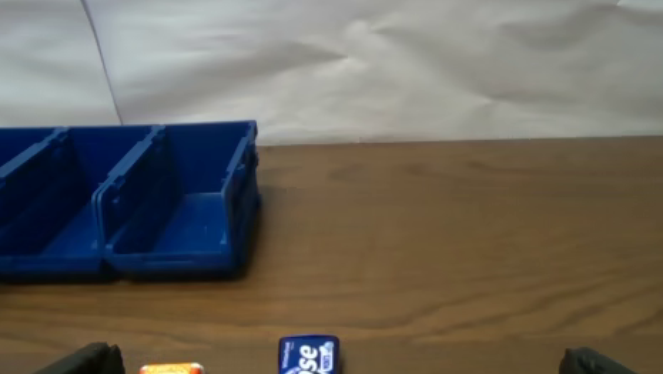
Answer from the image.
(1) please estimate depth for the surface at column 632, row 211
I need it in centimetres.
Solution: 44.6
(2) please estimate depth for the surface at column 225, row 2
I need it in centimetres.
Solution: 52.7
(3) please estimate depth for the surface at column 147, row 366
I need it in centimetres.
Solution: 29.0
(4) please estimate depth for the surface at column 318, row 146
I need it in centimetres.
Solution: 61.3
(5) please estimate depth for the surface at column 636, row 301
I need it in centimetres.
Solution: 33.8
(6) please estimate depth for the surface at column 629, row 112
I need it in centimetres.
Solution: 58.1
